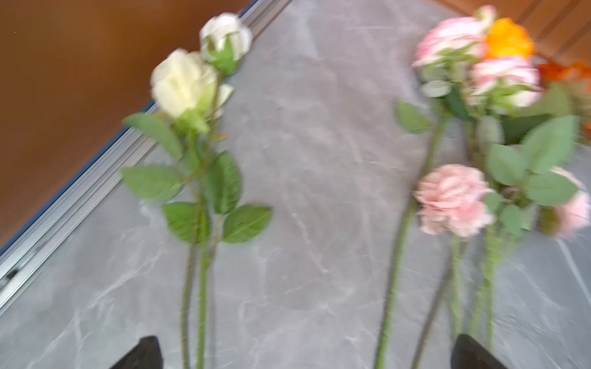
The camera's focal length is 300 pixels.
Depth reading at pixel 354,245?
28.9 cm
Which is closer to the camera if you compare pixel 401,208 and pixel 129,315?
pixel 129,315
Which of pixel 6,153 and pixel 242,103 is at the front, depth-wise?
pixel 6,153
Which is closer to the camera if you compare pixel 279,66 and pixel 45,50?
pixel 45,50
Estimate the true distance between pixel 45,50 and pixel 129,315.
20.7 cm
